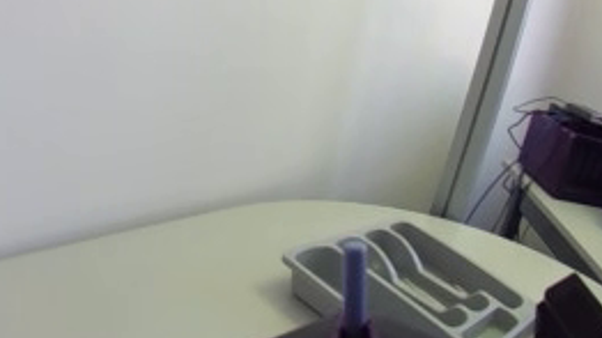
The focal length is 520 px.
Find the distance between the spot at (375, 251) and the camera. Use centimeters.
The spot at (375, 251) sits about 76.7 centimeters away.

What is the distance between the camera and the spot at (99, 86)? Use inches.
It's about 26.9 inches away.

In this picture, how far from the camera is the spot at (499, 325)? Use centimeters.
The camera is 68.3 centimeters from the spot at (499, 325).

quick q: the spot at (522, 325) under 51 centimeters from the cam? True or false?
false

